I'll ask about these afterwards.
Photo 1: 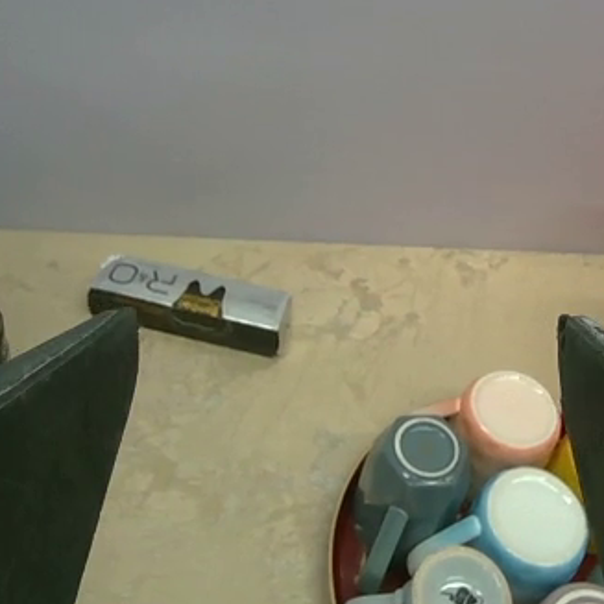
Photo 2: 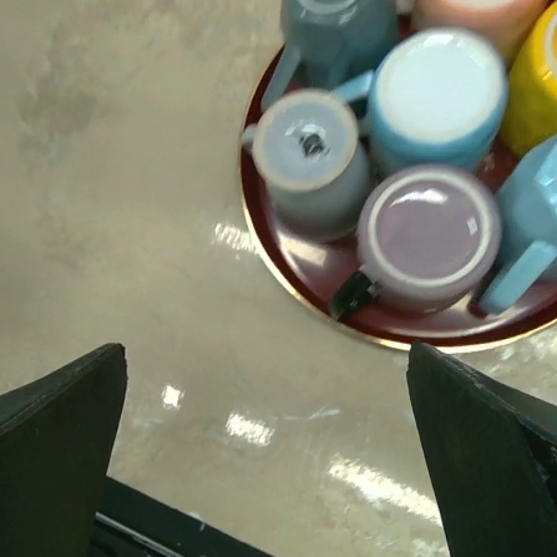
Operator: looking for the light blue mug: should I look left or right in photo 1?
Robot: Right
